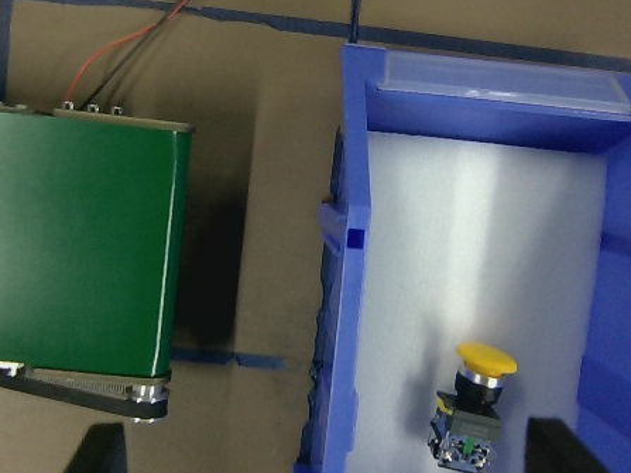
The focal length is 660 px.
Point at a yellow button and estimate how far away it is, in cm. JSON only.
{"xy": [483, 359], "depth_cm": 42.1}
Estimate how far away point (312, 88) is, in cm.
45.6
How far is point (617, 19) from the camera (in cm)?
46.0
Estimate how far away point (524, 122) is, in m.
0.407
